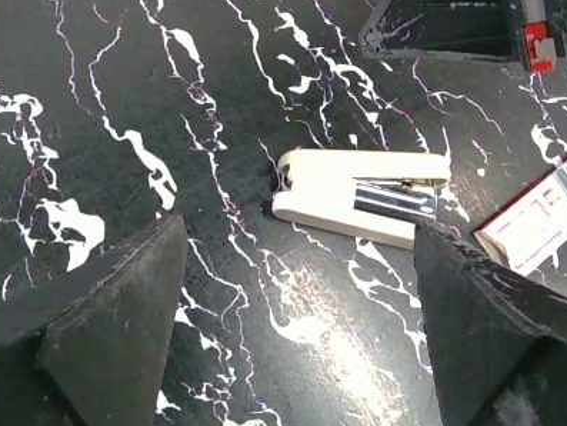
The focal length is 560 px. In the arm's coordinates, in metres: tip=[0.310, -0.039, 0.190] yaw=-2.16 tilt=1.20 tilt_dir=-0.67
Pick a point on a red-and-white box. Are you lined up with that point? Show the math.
Red-and-white box: pixel (554, 206)
Where the gripper would land, going straight down: (234, 294)
Offset right in the picture ~ 0.207 m
Offset up in the picture ~ 0.061 m
Picture right, in the arm's axes = (cos(yaw), sin(yaw)) = (cos(-2.16), sin(-2.16)) = (-0.556, -0.831)
Picture up, in the arm's axes = (-sin(yaw), cos(yaw)) = (0.831, -0.556)
Move = offset right * picture right + offset up * picture up = 0.207 * (-0.556, -0.831) + 0.061 * (0.831, -0.556) = (-0.064, -0.206) m
Goal = tip + move = (0.310, -0.039) + (-0.064, -0.206) = (0.246, -0.245) m
Length of the move = sqrt((-0.064)**2 + (-0.206)**2) = 0.216 m
Lined up (within 0.02 m)? 0.216 >= 0.02, so no
